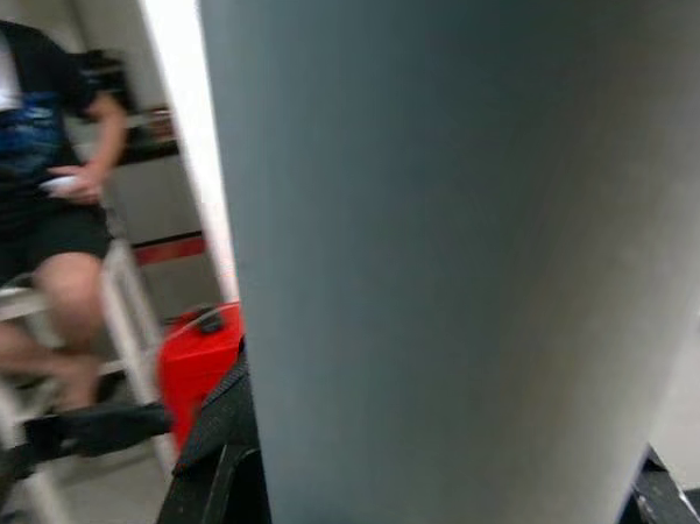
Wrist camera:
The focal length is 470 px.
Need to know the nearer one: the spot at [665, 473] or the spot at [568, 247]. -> the spot at [568, 247]
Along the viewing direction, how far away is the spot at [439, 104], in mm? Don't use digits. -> forty-one millimetres
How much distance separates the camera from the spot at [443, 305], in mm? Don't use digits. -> fifty millimetres
